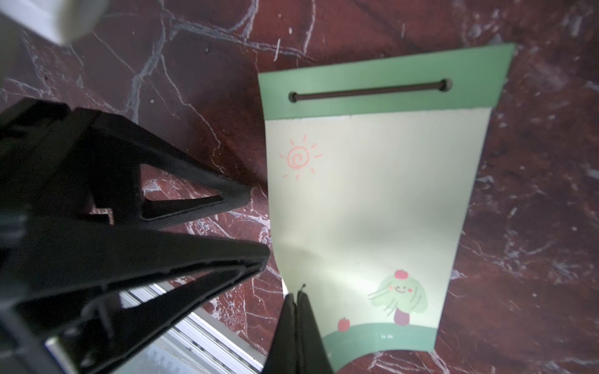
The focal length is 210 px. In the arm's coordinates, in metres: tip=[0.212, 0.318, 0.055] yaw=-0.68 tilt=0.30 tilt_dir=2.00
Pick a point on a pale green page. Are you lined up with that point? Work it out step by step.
Pale green page: at (371, 177)
Spot straight below the gripper: (310, 256)
Gap right in the image ≈ 0.028 m
Gap up in the image ≈ 0.048 m
Image right, in the arm's axes = (cos(yaw), sin(yaw)) = (cos(-0.68), sin(-0.68)) = (0.778, -0.629)
Image up, in the arm's axes = (-sin(yaw), cos(yaw)) = (0.629, 0.778)
Move = gap right × image right + gap up × image up = 0.028 × (0.778, -0.629) + 0.048 × (0.629, 0.778) = (0.052, 0.020) m
New position = tip + move = (0.212, 0.318) + (0.052, 0.020) = (0.264, 0.338) m
Length of the move = √(0.052² + 0.020²) = 0.056 m
Lined up (within 0.02 m)? 0.056 ≥ 0.02, so no
